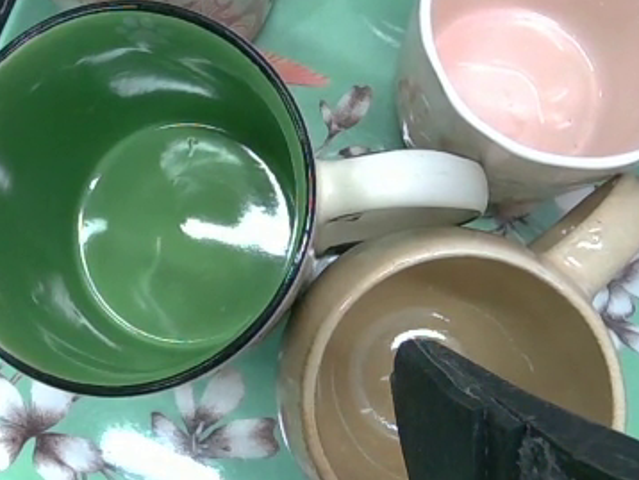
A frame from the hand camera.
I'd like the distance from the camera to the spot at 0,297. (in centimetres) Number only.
18.6
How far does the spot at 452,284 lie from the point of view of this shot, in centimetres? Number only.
23.7
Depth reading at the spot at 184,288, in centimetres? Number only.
27.1
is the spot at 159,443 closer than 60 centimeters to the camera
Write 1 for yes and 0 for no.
1
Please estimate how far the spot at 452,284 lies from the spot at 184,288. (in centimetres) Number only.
10.2
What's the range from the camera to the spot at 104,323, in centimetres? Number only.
26.1
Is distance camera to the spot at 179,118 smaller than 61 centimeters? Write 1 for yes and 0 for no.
1
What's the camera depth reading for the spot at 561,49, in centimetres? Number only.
28.5
